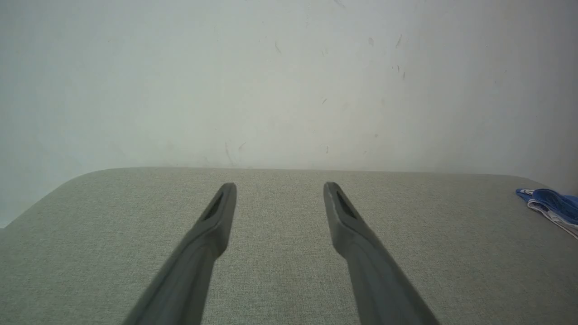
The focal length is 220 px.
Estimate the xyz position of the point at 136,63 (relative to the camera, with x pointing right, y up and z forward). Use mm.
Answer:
(-341, 221, 484)

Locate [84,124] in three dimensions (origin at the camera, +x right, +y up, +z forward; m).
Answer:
(-0.513, 0.095, 0.542)

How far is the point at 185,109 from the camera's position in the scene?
540 mm

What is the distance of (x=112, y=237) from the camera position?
10.86 inches

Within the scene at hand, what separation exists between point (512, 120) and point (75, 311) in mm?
953

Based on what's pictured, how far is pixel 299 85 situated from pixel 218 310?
461 mm

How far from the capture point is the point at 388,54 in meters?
0.506

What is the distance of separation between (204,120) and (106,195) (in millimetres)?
270

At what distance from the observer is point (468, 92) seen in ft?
1.829

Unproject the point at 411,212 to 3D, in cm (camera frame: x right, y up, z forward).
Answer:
(18.6, -7.5, 34.1)

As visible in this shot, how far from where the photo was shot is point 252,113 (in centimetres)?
55.5

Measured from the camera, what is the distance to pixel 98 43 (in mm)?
458

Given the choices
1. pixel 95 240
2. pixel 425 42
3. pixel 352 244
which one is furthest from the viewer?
pixel 425 42

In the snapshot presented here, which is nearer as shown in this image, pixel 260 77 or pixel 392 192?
pixel 392 192

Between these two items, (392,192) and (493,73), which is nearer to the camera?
(392,192)

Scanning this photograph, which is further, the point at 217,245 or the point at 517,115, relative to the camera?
the point at 517,115

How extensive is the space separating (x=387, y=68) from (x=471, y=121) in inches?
11.64

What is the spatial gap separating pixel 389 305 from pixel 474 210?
0.401 meters

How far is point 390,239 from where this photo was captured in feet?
0.949

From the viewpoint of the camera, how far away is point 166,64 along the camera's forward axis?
19.26 inches

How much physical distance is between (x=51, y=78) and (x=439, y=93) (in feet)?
3.058

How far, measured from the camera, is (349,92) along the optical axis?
542 mm

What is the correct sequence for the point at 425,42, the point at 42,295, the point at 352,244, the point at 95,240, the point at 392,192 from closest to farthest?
the point at 352,244
the point at 42,295
the point at 95,240
the point at 392,192
the point at 425,42
